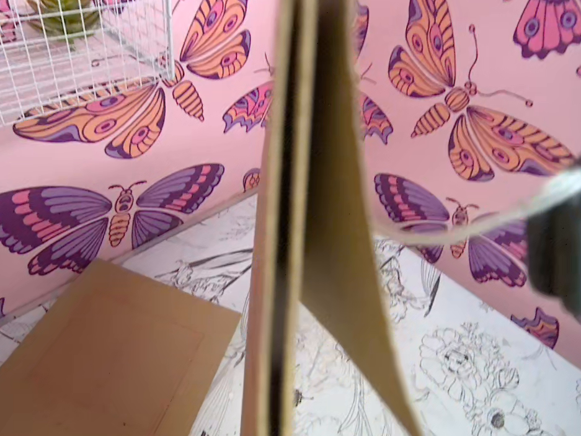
Range to point <46, 103>? Answer in inches.
18.2 in.
Report the depth difference of point <409, 158> with respect to point <35, 418>. Answer in inches.
11.8 in.
Depth to point <252, 35>, please. Answer in inches.
25.5 in.
Which would the camera see as farther away: point <102, 146> or point <489, 270>?
Point <489, 270>.
How far into the scene is point <419, 183>, counting from the camera? Answer in inches.
29.1 in.
